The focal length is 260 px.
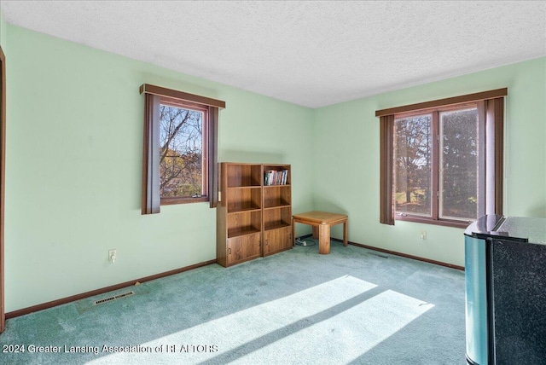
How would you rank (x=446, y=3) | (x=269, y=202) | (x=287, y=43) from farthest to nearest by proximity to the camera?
1. (x=269, y=202)
2. (x=287, y=43)
3. (x=446, y=3)

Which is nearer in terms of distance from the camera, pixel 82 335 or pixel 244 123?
pixel 82 335

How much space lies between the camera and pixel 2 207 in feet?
6.28

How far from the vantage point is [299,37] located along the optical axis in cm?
234

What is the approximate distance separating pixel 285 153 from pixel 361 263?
207 centimetres

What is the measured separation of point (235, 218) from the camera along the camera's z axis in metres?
3.65

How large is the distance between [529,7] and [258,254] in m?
3.56

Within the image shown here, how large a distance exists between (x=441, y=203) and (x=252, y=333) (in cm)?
292

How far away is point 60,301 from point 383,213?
154 inches

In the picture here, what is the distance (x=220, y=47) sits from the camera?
2523mm

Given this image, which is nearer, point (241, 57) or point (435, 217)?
point (241, 57)

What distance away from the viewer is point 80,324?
2.05 metres

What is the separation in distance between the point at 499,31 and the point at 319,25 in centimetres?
156

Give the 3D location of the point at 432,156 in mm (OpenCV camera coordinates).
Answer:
(2120, -347, 3463)

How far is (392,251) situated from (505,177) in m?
1.64

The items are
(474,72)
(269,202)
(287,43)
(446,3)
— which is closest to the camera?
(446,3)

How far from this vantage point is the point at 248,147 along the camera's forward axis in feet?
12.7

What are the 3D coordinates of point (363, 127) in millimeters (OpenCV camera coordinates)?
(1438, -871, 4113)

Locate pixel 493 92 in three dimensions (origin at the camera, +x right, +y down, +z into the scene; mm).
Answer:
(2449, -1000, 2887)

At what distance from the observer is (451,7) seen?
6.23 ft

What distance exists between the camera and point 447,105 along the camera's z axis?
325 cm

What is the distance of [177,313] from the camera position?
2213 mm

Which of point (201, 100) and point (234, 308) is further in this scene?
point (201, 100)
